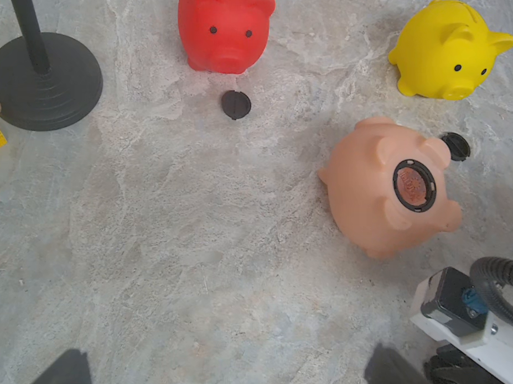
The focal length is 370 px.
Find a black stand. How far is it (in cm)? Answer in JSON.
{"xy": [43, 72], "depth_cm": 36.9}
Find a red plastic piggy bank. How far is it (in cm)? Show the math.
Pixel: (227, 5)
Endpoints: (179, 11), (268, 20)
Size in the image = √((268 - 179)² + (20 - 11)²) = 89 px
True size ≈ 9.7 cm
Depth = focal length · true size / size in the image = 370 · 9.7 / 89 = 40.3 cm
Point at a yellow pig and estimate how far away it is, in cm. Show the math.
Pixel: (445, 51)
Endpoints: (407, 23), (480, 83)
Size in the image = √((480 - 407)² + (83 - 23)²) = 94 px
True size ≈ 11.1 cm
Depth = focal length · true size / size in the image = 370 · 11.1 / 94 = 43.7 cm
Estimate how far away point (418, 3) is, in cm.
57.7
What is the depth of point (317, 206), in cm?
38.6
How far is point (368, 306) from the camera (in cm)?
34.9
